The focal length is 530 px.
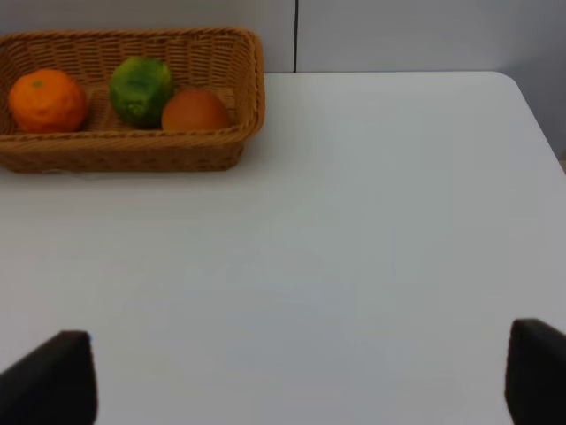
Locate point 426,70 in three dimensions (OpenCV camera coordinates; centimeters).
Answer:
(18.7, -18.7, 68.8)

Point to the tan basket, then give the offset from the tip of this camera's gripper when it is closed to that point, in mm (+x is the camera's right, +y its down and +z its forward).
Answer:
(133, 155), offset (-148, -90, 401)

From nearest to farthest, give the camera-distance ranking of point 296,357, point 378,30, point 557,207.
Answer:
point 296,357 → point 557,207 → point 378,30

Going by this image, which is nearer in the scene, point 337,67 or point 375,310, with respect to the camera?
point 375,310

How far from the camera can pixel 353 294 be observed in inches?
17.78

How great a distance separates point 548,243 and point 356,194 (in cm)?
18.0

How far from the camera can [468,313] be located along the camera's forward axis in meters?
0.44

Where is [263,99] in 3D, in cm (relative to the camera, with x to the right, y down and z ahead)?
(-1.8, -11.6, 53.4)

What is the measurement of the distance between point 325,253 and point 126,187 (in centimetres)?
21.6

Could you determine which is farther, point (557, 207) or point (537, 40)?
point (537, 40)

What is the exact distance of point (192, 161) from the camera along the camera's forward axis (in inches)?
21.14

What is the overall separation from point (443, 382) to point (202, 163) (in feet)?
0.99

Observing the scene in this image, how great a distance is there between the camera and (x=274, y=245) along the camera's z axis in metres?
0.49

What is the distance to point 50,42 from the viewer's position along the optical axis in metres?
0.61

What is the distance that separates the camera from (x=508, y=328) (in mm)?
428

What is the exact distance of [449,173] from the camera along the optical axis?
0.56 metres

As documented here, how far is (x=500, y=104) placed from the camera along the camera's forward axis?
644mm

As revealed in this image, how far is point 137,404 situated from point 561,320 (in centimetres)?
33.6
